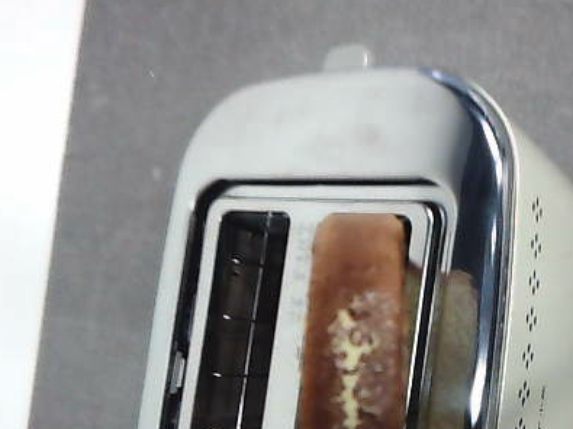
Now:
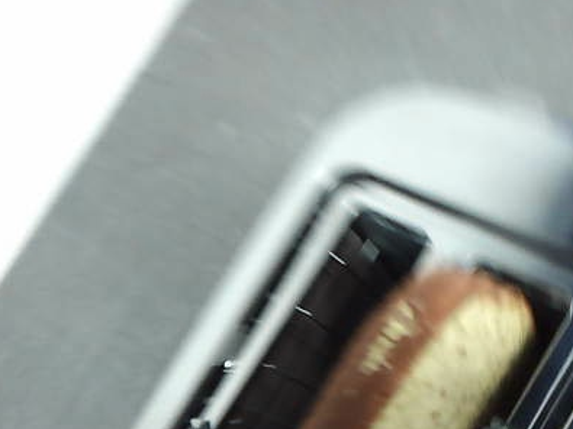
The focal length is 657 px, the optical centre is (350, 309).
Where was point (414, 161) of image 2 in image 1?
[253, 153]
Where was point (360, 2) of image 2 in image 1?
[220, 7]
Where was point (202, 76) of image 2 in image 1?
[118, 136]
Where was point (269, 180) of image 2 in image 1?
hidden
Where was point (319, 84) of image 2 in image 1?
[216, 98]
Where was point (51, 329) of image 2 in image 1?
[90, 409]
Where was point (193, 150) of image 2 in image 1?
[137, 204]
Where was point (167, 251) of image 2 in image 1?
[152, 302]
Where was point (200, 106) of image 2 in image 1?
[128, 163]
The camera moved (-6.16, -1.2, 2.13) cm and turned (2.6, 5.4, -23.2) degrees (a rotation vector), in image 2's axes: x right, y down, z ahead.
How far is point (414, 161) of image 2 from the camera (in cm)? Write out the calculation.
In image 1: (253, 153)
Lens distortion: small
Without the rotation = (253, 153) rotated by (-2.6, -5.4, 23.2) degrees = (256, 144)
Parallax in x = 256 − 414 = -158 px
Pixels from centre = 256 − 350 = -94 px
Depth = (focal length × move right − pixels from centre × move ahead) / parallax = (657 × (-6.16) − (-94) × 2.13) / (-158) = (-4047.12 − (-200.22)) / (-158) = -3846.9 / (-158) = 24.3 cm
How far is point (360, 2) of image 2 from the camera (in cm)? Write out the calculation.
In image 1: (220, 7)
Lens distortion: small
Without the rotation = (220, 7) rotated by (-2.6, -5.4, 23.2) degrees = (284, -1)
Parallax in x = 284 − 360 = -76 px
Pixels from centre = 284 − 350 = -66 px
Depth = (focal length × move right − pixels from centre × move ahead) / parallax = (657 × (-6.16) − (-66) × 2.13) / (-76) = (-4047.12 − (-140.58)) / (-76) = -3906.54 / (-76) = 51.4 cm
